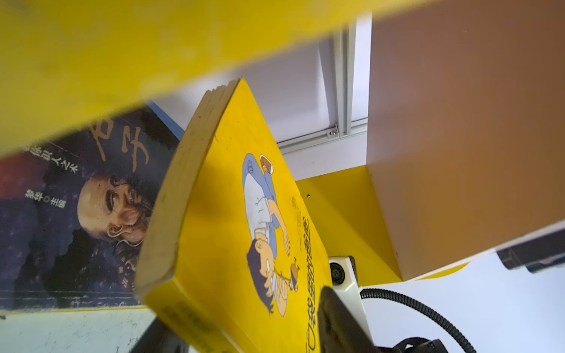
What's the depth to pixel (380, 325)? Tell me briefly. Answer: 641 millimetres, roughly.
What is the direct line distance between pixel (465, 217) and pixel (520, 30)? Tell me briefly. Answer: The distance is about 108 millimetres.
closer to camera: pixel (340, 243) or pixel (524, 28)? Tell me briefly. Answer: The closer one is pixel (524, 28).
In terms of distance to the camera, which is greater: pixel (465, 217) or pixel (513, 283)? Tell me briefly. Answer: Pixel (513, 283) is the farther one.
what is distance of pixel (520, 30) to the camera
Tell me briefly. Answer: The depth is 90 millimetres.
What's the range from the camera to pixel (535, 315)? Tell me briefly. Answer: Its depth is about 584 millimetres.
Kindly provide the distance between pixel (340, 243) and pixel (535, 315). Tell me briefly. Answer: roughly 438 millimetres
